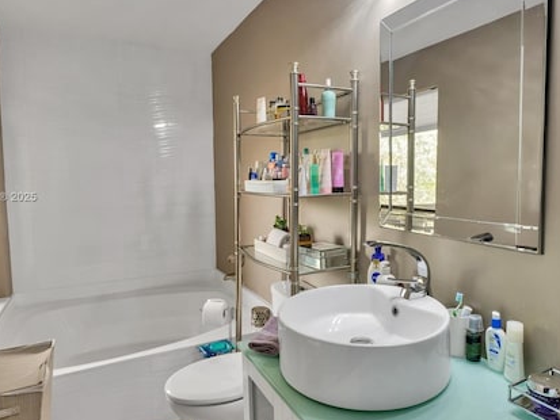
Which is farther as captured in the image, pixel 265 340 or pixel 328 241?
pixel 328 241

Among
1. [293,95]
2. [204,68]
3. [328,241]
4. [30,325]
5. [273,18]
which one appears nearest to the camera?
[293,95]

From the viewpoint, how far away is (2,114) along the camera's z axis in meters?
2.92

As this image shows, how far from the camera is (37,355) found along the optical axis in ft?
5.87

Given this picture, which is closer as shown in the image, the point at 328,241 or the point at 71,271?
the point at 328,241

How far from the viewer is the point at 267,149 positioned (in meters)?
2.46

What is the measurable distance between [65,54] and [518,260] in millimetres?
3317

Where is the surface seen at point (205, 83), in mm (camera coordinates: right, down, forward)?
(-661, -1140, 3520)

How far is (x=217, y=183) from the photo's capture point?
3.57 meters

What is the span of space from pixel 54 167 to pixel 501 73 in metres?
3.10

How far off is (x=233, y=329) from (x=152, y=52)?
2.36m

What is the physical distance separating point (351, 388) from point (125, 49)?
10.6 ft

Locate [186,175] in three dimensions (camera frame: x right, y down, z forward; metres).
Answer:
(-0.83, -0.31, 3.53)

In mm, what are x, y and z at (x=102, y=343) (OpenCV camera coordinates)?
(-1394, 1048, 3205)

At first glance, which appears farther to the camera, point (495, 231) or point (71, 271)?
point (71, 271)

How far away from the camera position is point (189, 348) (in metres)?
2.31

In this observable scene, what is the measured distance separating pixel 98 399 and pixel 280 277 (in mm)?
1145

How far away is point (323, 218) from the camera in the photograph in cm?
197

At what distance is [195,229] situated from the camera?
361cm

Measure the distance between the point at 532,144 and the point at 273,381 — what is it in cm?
93

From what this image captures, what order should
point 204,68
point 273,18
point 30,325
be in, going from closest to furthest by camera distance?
point 273,18, point 30,325, point 204,68

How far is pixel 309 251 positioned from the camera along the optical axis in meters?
1.79

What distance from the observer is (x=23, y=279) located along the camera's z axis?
3.06 meters
